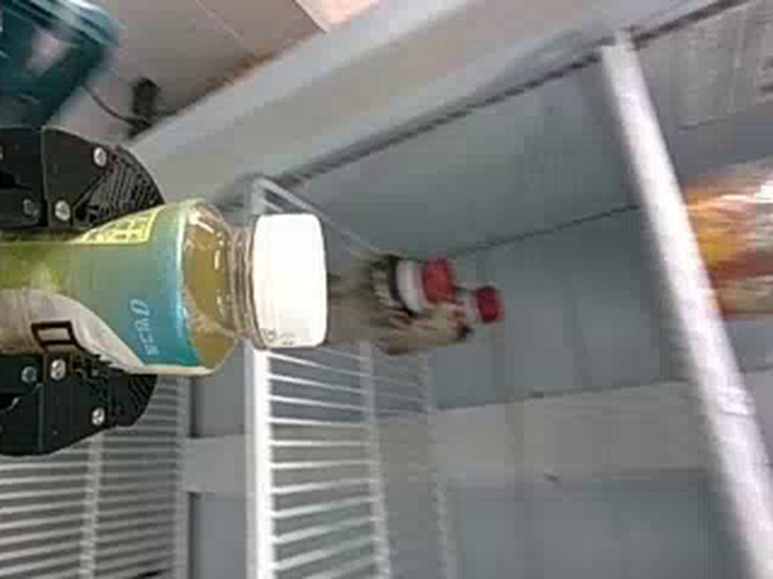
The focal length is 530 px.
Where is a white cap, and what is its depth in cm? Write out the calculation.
Position in the image: (291, 281)
Opposite edges: (289, 213), (289, 346)
Apparent size = 346 − 213 = 133 px
Real size ≈ 3.7 cm
Depth = focal length × real size / apparent size = 530 × 3.7 / 133 = 14.7 cm
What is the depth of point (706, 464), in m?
0.498
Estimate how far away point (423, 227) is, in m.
0.597
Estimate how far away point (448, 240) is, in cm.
63.2
